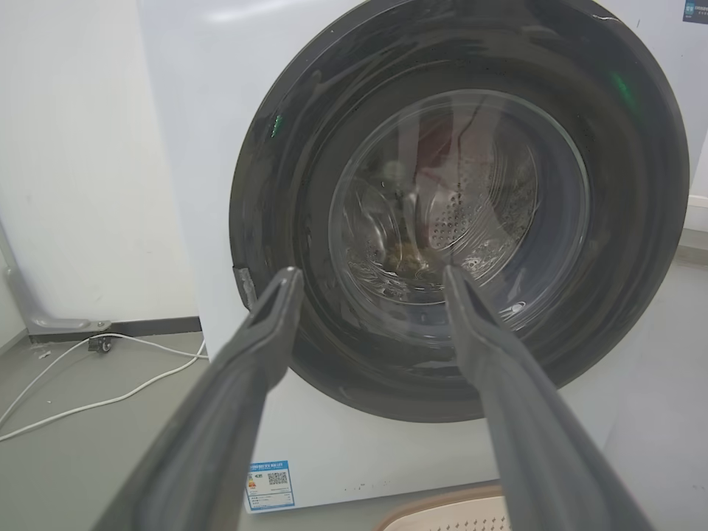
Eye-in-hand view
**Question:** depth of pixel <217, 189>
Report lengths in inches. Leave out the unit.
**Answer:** 14.9

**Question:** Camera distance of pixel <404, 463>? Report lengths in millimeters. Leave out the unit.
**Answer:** 578

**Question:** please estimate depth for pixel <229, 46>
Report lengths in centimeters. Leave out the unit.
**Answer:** 33.6

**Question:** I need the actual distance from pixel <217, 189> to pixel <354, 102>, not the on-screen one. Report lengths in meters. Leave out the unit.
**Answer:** 0.164

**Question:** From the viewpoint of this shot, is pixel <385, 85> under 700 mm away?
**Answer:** yes

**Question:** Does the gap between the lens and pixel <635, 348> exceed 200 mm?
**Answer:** yes

